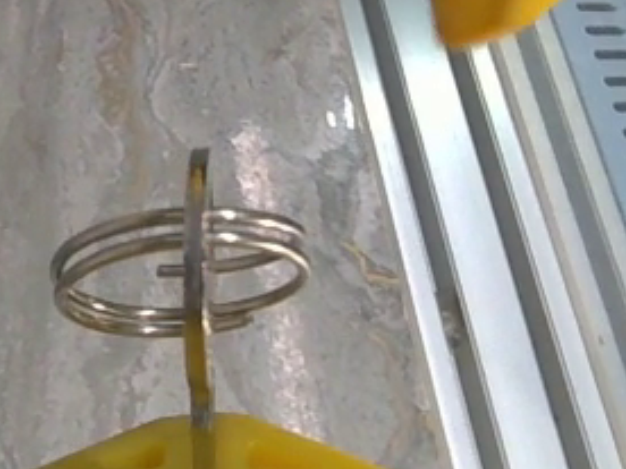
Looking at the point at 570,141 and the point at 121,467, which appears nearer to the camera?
the point at 121,467

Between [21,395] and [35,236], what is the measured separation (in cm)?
4.7

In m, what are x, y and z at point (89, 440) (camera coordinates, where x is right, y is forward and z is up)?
(-0.062, 0.248, -0.057)

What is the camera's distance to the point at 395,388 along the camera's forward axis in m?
0.284

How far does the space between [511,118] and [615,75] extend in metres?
0.053

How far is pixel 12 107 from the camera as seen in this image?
27.2cm

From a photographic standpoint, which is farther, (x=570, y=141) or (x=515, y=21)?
(x=570, y=141)

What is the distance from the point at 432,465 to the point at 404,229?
7.4cm

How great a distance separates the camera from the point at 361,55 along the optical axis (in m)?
0.323

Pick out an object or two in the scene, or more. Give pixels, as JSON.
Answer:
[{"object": "key", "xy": [196, 248]}]

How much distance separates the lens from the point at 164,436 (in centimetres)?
8.6

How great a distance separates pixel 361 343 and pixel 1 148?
0.127 m

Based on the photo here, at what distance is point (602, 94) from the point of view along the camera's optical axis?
13.85 inches

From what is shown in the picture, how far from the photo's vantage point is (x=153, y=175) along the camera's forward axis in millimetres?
280

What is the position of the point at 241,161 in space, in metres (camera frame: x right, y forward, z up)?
(-0.024, 0.292, 0.024)

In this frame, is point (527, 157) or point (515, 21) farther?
point (527, 157)

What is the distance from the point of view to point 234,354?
27.1 centimetres

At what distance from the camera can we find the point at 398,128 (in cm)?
31.8
